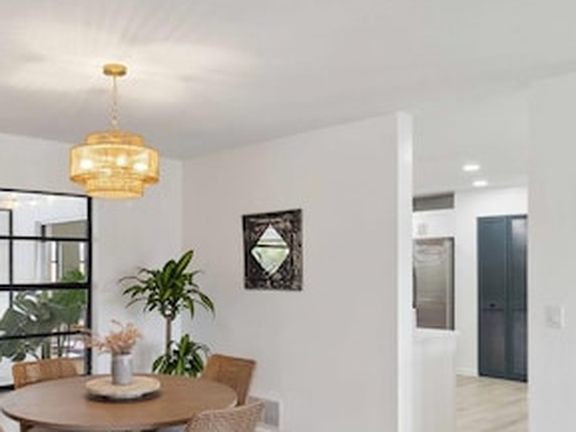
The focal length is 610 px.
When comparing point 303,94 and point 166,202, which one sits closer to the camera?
point 303,94

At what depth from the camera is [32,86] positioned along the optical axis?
3427 millimetres

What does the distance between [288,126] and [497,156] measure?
244cm

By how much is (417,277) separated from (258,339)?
4364 millimetres

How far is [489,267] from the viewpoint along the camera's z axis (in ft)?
27.1

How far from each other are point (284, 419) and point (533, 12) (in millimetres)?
3369

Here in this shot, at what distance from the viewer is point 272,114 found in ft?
14.2

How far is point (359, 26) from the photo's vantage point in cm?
288

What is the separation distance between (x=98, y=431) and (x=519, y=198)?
6778mm

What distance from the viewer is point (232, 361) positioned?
3851 mm

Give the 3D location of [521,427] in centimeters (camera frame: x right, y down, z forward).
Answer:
(208, 194, 566)

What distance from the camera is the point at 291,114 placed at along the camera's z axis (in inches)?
172

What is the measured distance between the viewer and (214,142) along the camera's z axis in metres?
5.16

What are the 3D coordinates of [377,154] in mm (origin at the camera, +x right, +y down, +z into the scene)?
(600, -414, 4490)

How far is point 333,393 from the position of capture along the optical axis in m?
4.55

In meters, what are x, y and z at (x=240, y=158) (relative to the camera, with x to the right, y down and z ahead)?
(-0.45, -0.49, 5.43)

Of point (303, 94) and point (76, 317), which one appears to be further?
point (76, 317)

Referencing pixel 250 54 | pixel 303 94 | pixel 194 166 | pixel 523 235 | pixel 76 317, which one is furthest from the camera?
pixel 523 235

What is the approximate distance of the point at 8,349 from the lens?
445cm

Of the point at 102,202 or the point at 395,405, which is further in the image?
the point at 102,202

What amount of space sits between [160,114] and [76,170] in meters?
1.27

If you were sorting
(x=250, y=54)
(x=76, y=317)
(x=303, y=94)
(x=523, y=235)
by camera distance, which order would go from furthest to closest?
(x=523, y=235) > (x=76, y=317) > (x=303, y=94) > (x=250, y=54)

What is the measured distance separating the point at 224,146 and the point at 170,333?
1.72m
